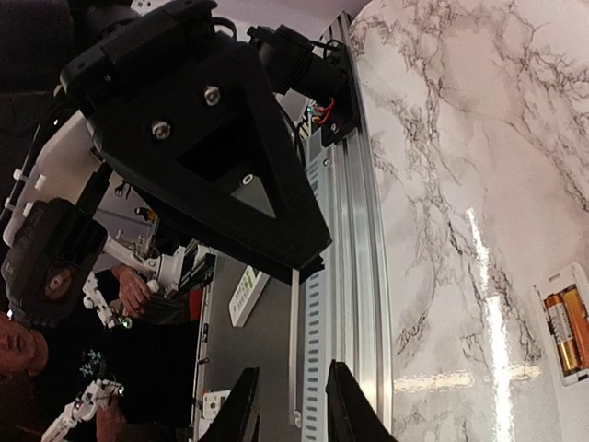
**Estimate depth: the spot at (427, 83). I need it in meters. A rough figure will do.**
0.29 meters.

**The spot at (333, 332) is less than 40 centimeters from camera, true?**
Yes.

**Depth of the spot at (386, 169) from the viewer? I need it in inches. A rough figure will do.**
12 inches.

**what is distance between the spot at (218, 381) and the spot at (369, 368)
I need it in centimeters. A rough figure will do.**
37 centimeters.

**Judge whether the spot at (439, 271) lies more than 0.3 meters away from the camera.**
No.

